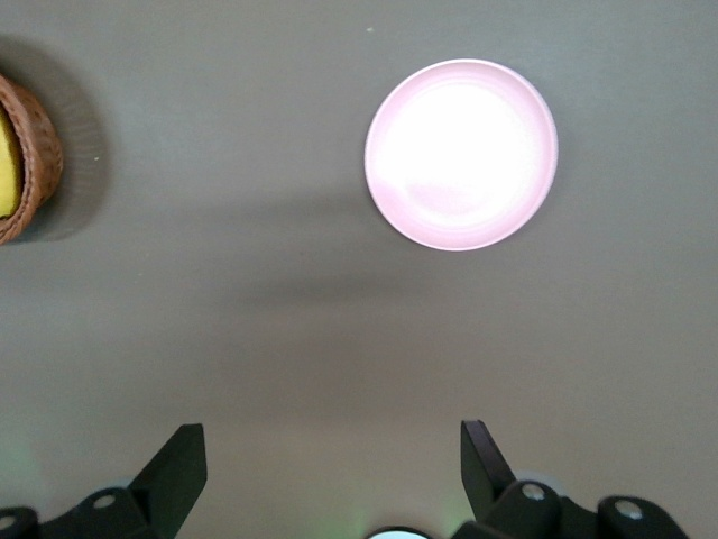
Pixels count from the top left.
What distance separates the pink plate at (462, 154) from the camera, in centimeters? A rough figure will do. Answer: It's roughly 47 cm from the lens.
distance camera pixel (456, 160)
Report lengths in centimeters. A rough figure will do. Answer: The depth is 47 cm.
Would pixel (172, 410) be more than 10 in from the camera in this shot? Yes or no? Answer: yes
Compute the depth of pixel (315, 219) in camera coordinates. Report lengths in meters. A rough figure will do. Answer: 0.53 m.
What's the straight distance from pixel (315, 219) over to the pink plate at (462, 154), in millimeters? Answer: Roughly 185 mm in a straight line.
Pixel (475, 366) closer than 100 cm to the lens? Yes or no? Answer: yes
